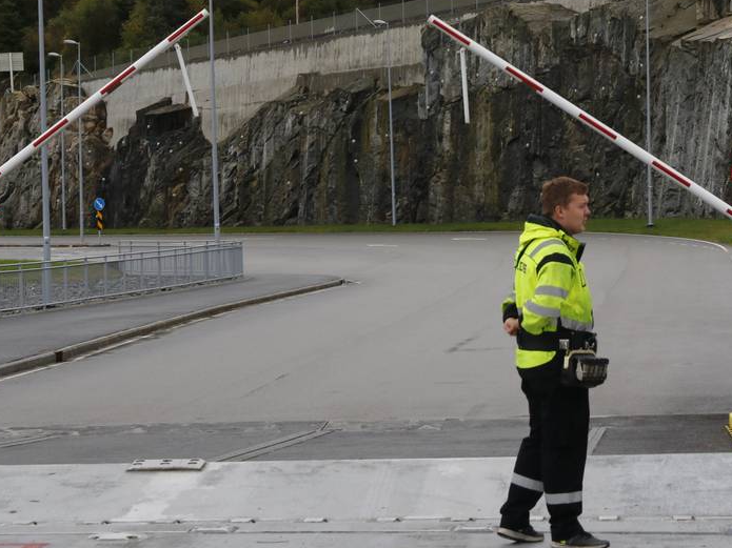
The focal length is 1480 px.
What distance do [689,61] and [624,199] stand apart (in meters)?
8.02

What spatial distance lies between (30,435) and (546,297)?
23.0 feet

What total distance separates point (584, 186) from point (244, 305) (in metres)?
21.6

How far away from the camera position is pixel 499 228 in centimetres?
7284

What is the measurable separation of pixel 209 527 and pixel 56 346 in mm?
12940

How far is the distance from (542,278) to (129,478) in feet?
11.3

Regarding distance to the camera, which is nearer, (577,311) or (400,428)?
(577,311)

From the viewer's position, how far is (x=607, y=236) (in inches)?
2345

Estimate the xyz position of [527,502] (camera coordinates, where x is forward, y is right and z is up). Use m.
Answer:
(7.63, 0.83, -1.18)

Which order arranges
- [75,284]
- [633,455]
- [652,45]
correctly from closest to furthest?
[633,455]
[75,284]
[652,45]

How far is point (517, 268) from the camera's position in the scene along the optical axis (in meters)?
7.60

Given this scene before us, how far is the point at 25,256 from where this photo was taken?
58.5 meters

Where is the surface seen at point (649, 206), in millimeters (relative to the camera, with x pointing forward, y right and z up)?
(62167, 11977, 2849)

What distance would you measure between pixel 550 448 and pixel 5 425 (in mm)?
7692

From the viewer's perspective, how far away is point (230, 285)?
114 feet

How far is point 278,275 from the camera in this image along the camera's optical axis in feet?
128

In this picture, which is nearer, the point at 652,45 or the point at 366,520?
the point at 366,520

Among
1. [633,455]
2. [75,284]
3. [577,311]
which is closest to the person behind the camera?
[577,311]

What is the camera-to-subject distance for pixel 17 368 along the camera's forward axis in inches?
745

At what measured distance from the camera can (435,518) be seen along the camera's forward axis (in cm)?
838

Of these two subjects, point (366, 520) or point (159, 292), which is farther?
point (159, 292)

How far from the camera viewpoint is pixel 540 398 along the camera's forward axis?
24.7 ft

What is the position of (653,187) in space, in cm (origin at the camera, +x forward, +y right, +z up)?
(7078, 1384, 416)
